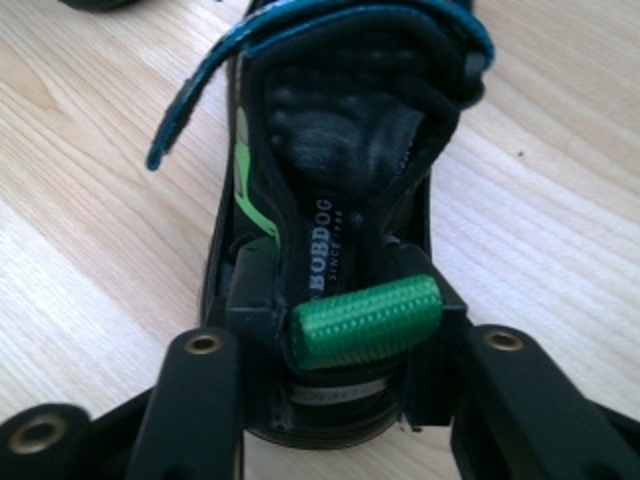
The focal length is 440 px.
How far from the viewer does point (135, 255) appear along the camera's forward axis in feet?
0.50

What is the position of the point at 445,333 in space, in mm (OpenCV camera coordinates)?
(22, 16, 77)

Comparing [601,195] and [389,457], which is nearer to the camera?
[389,457]

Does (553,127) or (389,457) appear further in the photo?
(553,127)

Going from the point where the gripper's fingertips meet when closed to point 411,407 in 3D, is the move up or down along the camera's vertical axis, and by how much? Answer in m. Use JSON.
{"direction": "down", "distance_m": 0.024}

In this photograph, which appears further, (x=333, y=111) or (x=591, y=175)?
(x=591, y=175)

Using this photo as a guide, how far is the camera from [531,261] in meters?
0.16

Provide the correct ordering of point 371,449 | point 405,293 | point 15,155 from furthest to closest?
point 15,155 > point 371,449 > point 405,293

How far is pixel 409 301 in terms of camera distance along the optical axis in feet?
0.24

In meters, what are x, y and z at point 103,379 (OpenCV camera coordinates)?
(-0.072, 0.046, 0.140)

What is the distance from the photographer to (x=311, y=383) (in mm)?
78

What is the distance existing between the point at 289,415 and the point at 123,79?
15.5cm

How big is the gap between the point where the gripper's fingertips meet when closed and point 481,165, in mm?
92

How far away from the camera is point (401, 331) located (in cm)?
7.4

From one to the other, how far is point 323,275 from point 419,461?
87 millimetres

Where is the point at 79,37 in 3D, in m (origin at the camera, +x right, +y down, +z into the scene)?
(-0.103, -0.087, 0.178)

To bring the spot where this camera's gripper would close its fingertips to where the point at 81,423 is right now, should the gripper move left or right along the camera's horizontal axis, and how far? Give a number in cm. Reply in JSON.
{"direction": "left", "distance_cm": 3.2}

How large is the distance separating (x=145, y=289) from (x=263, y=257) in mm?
76

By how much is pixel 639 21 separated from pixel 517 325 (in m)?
0.15

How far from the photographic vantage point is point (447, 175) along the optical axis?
170 mm

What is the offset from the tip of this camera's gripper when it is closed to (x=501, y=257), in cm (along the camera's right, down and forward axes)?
(6.4, 0.0, 4.9)

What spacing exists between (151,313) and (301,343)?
0.307 feet

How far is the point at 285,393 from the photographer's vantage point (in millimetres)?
80

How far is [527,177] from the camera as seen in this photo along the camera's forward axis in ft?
0.56

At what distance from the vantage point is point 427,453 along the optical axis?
14.1 cm

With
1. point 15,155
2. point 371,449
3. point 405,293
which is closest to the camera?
point 405,293
